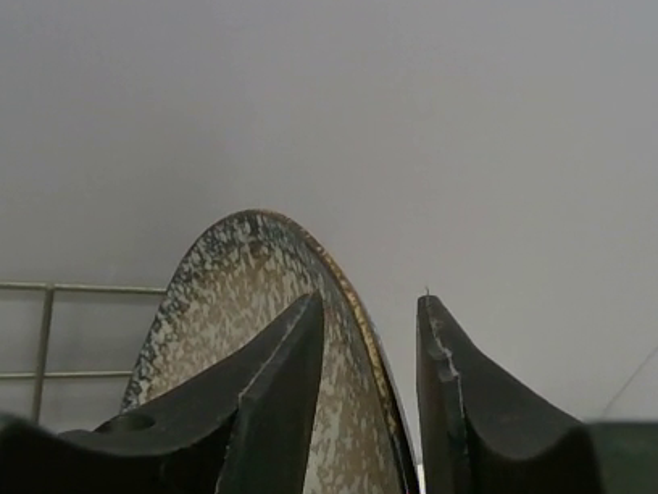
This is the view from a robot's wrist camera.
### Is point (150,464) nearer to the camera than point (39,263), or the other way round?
Point (150,464)

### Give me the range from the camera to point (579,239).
~40 cm

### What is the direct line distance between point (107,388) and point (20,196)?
~14 cm

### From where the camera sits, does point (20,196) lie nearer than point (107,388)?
Yep

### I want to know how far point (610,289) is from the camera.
~45 cm

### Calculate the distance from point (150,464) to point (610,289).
~46 cm

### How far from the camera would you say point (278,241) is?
~20 cm

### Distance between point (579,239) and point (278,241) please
~27 cm

